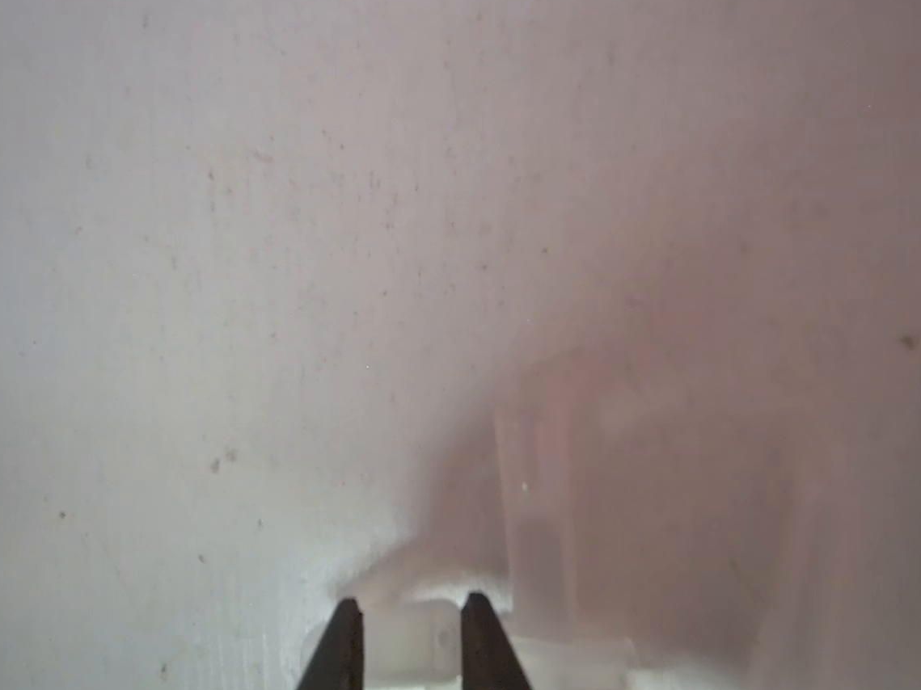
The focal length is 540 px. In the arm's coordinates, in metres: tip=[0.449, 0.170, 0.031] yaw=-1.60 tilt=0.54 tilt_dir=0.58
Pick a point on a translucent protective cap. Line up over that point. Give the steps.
Translucent protective cap: pixel (411, 642)
Going straight down, the gripper lands at: (450, 574)
Offset right in the picture ≈ -0.009 m
Offset up in the picture ≈ -0.016 m
Picture right, in the arm's axes = (cos(yaw), sin(yaw)) = (cos(-1.60), sin(-1.60)) = (-0.029, -1.000)
Picture up, in the arm's axes = (-sin(yaw), cos(yaw)) = (1.000, -0.029)
Move = offset right · picture right + offset up · picture up = -0.009 · (-0.029, -1.000) + (-0.016) · (1.000, -0.029) = (-0.016, 0.009) m
Goal = tip + move = (0.449, 0.170) + (-0.016, 0.009) = (0.433, 0.179) m
Distance to move = √((-0.016)² + 0.009²) = 0.018 m
Lined up before the move (within 0.02 m)? 0.018 < 0.02, so yes
